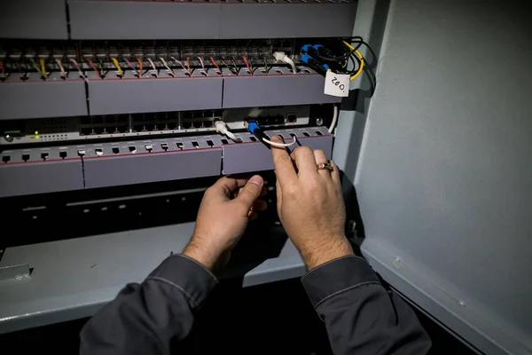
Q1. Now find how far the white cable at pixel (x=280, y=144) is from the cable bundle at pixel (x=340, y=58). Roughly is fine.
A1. 0.2 m

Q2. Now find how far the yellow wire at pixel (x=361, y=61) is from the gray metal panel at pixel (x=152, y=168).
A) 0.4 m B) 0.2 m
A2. A

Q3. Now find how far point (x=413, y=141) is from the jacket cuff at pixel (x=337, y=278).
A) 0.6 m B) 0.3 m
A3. B

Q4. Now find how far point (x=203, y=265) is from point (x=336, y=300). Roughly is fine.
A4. 0.2 m

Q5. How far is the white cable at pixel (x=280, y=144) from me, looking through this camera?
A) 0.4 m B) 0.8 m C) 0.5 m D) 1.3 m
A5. D

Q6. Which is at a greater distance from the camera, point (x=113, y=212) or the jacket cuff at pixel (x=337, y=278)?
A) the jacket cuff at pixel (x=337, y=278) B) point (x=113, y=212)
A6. B

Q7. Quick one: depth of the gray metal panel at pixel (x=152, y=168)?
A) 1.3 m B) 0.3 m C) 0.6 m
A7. A

